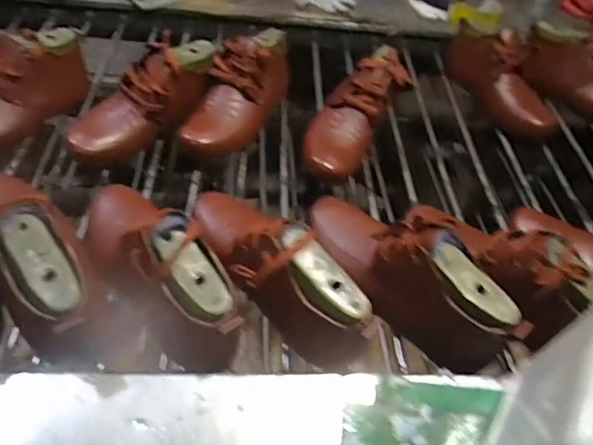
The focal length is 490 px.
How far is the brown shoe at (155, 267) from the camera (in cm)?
53.2
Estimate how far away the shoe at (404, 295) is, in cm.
55.3
